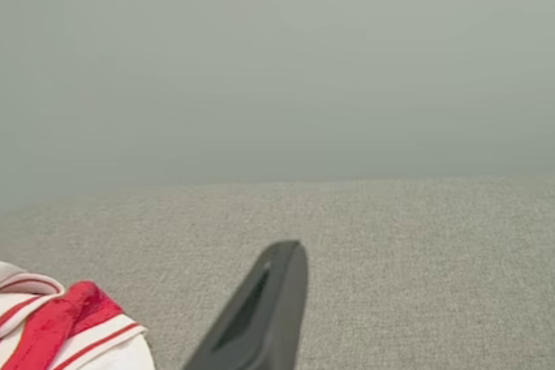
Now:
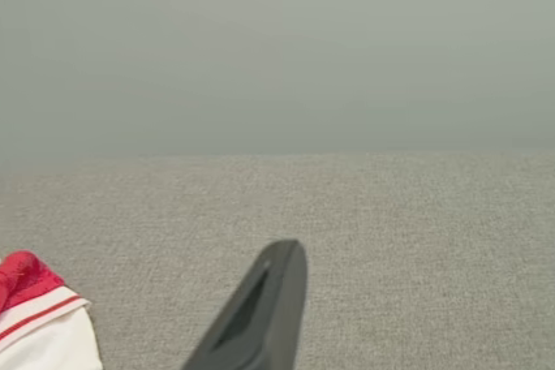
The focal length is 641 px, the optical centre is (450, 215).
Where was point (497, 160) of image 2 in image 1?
[525, 188]
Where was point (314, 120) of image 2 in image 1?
[344, 145]
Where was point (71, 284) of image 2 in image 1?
[128, 312]
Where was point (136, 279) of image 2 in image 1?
[187, 306]
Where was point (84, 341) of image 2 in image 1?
[143, 367]
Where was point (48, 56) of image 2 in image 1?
[91, 86]
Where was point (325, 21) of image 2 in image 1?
[355, 50]
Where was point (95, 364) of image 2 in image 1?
out of view
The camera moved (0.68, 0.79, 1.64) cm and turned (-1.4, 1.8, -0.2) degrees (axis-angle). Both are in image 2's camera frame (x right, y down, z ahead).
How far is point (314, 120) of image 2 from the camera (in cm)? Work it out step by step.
In image 1: (344, 145)
Lens distortion: small
With the camera's turn undone = (344, 145) rotated by (1.4, -1.8, 0.2) degrees = (323, 128)
Parallax in x = 323 - 314 = 9 px, too small to triangulate
Depth by eye: about 75.0 cm
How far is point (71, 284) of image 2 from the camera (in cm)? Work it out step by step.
In image 1: (128, 312)
Lens distortion: too large to triangulate
Depth by eye: about 31.9 cm
